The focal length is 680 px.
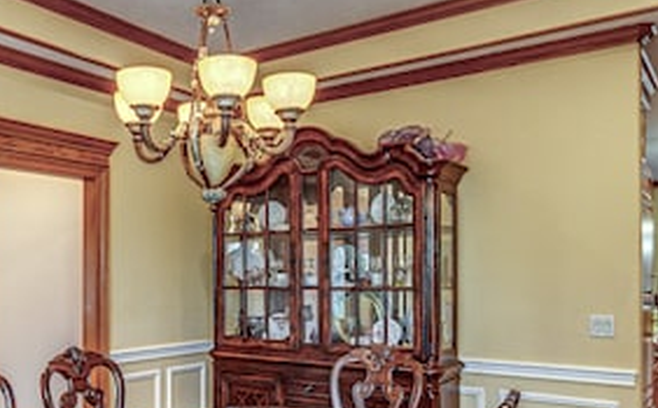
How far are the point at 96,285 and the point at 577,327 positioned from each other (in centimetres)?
280

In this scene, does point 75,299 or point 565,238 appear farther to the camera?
point 75,299

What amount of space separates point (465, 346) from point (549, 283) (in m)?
0.60

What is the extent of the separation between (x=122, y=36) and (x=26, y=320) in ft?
8.53

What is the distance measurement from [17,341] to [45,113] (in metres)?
2.26

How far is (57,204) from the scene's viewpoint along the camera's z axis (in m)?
5.46

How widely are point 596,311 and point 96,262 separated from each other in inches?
114

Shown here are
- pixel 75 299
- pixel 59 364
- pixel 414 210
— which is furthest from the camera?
pixel 75 299

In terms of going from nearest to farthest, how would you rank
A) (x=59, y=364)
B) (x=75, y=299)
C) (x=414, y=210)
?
1. (x=59, y=364)
2. (x=414, y=210)
3. (x=75, y=299)

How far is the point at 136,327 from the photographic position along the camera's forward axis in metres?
4.34

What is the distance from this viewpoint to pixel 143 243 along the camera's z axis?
4.49 metres

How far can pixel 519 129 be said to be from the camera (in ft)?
13.9

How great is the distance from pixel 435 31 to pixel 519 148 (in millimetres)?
816

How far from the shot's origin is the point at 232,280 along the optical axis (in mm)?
4500

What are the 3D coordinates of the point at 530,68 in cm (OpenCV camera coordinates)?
(108, -72, 423)

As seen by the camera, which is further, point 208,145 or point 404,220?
point 404,220

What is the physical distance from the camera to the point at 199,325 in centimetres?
491

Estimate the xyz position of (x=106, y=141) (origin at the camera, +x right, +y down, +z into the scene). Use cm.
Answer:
(-142, -40, 425)

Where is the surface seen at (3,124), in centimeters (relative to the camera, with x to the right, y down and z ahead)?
(-178, -44, 358)

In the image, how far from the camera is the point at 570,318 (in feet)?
13.2

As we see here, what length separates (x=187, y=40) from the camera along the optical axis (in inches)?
170

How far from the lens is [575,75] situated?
4.11 m
